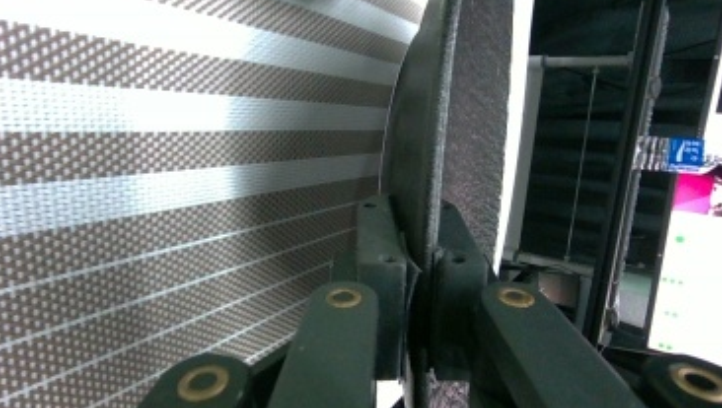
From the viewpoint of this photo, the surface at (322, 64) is 17 centimetres away.
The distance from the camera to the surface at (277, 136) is 16 centimetres.
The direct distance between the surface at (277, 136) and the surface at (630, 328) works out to 163 centimetres.
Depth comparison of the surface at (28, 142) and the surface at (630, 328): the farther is the surface at (630, 328).
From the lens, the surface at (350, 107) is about 19 centimetres away.
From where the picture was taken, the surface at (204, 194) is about 13 centimetres away.
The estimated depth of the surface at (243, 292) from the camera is 15 centimetres.
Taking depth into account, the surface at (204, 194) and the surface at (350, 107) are 8 centimetres apart.
